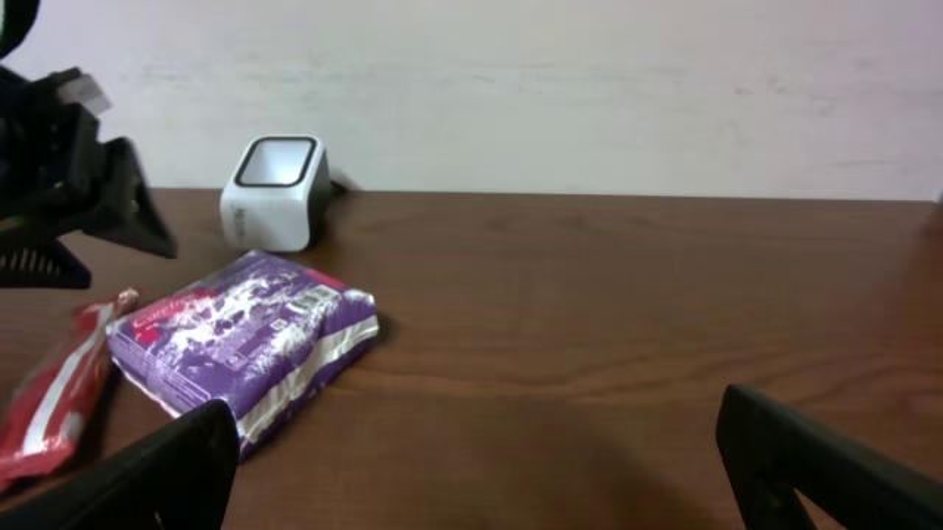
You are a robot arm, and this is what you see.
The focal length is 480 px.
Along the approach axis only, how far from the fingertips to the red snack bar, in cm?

15.2 centimeters

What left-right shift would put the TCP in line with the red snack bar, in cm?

left 24.7 centimeters

